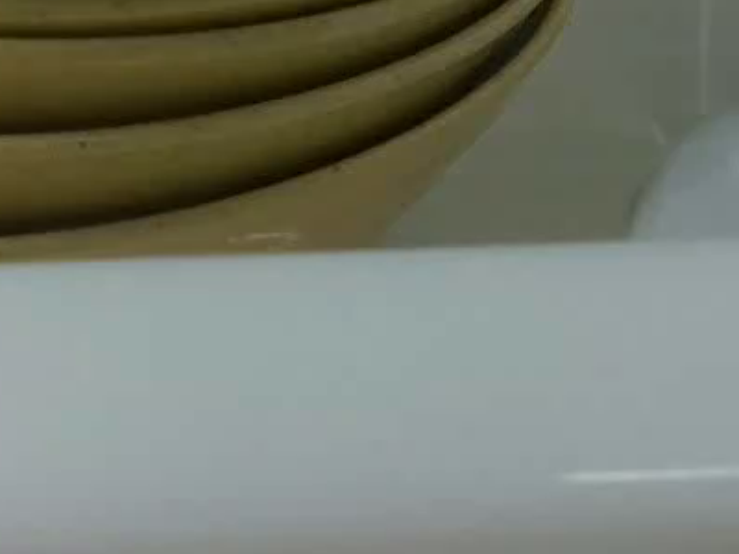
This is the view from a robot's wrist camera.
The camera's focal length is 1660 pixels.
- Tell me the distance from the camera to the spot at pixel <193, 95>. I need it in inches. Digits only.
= 8.8
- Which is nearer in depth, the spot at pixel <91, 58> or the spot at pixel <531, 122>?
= spot at pixel <91, 58>
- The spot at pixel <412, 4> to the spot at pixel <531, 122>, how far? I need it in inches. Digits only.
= 7.7
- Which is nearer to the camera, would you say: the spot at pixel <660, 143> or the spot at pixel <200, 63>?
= spot at pixel <200, 63>
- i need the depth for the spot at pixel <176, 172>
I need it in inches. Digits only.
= 8.9
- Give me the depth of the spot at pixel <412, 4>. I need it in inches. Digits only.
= 9.2
